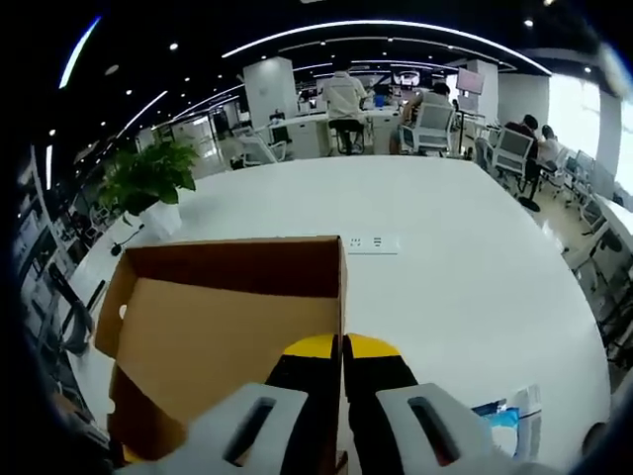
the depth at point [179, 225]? Roughly 57.1 cm.
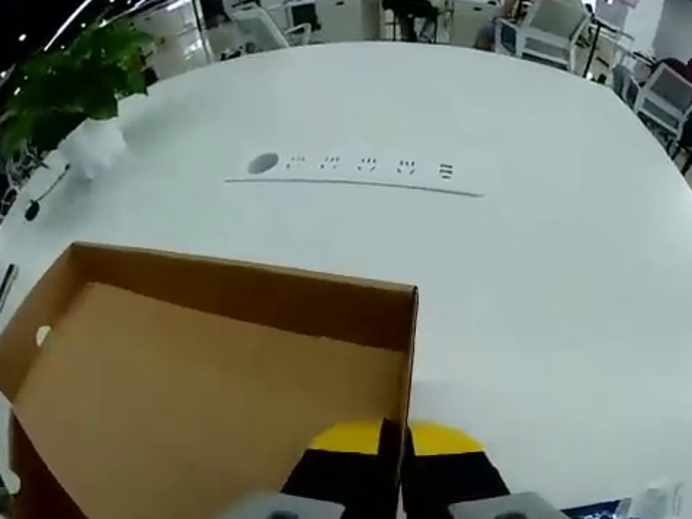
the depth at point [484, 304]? Roughly 21.2 cm.
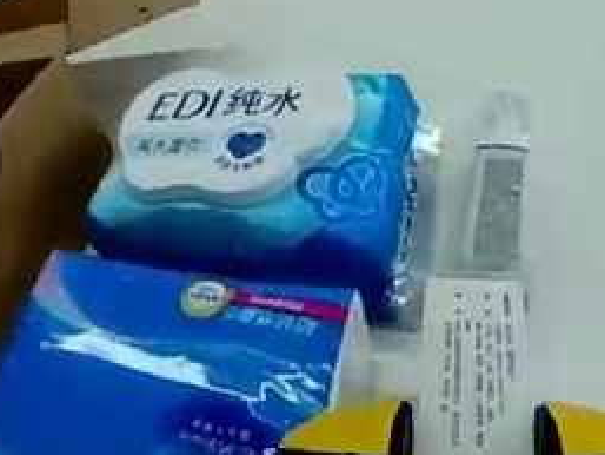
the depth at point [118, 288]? Roughly 16.7 cm.
